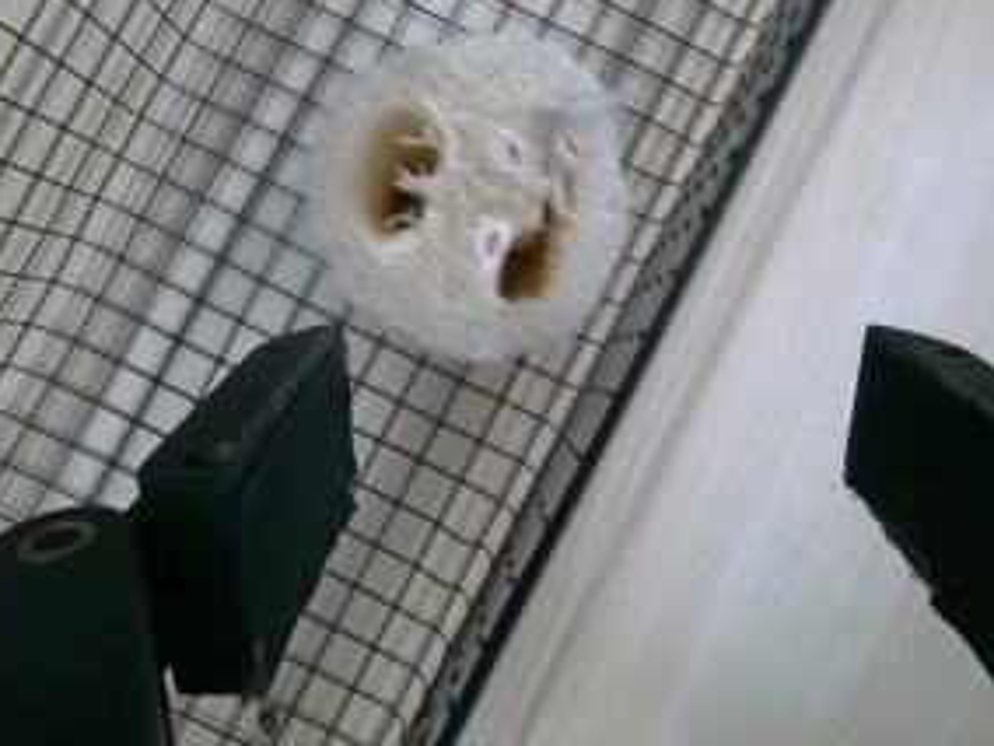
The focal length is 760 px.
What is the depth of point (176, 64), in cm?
21.8
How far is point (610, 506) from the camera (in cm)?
21.7
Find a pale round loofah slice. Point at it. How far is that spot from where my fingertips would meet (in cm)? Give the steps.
Where the fingertips would meet: pixel (600, 376), depth ≈ 11.4 cm
Pale round loofah slice: pixel (470, 197), depth ≈ 14.0 cm
Ahead = object depth − fingertip depth = 14.0 − 11.4 = 2.6 cm
Right of the fingertips ≈ -2.2 cm
Down from the fingertips ≈ -3.1 cm
Distance = √(ahead² + right² + down²) = √(2.6² + (-2.2)² + (-3.1)²) = 4.6 cm
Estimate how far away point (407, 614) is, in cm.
21.3
